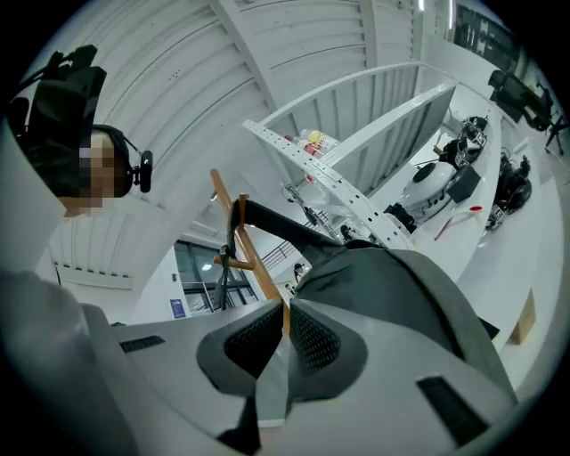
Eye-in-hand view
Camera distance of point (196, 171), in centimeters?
137.0 centimeters.
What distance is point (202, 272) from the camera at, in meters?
4.098 meters.
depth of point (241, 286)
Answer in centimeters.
536.1 centimeters.
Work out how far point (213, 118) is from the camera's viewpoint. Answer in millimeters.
1056 millimeters.
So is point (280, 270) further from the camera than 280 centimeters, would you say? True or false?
True.
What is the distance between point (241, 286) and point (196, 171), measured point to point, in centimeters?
512.9 centimeters.
